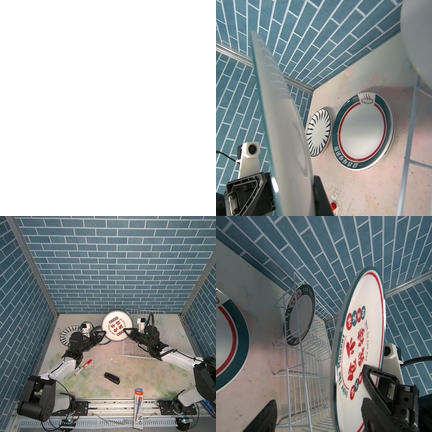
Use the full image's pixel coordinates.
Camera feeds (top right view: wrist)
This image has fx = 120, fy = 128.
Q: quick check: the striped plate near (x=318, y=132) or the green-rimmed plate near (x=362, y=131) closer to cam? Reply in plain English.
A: Of the striped plate near (x=318, y=132) and the green-rimmed plate near (x=362, y=131), nearest the camera position is the green-rimmed plate.
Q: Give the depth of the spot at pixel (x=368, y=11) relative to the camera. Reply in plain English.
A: The depth of the spot at pixel (x=368, y=11) is 0.373 metres.
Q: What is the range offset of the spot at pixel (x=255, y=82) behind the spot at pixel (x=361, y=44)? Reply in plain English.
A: Depth-wise, the spot at pixel (x=255, y=82) exceeds the spot at pixel (x=361, y=44) by 0.178 metres.
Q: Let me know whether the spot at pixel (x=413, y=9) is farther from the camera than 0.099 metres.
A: yes
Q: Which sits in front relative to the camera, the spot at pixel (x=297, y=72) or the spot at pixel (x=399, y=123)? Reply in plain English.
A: Between the spot at pixel (x=297, y=72) and the spot at pixel (x=399, y=123), the lens is nearest to the spot at pixel (x=399, y=123).
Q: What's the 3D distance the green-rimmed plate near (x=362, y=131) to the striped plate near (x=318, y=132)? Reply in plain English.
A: A string stretched from the green-rimmed plate near (x=362, y=131) to the striped plate near (x=318, y=132) would measure 0.252 metres.
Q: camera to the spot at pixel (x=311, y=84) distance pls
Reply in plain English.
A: The z-distance from the camera to the spot at pixel (x=311, y=84) is 0.794 metres.
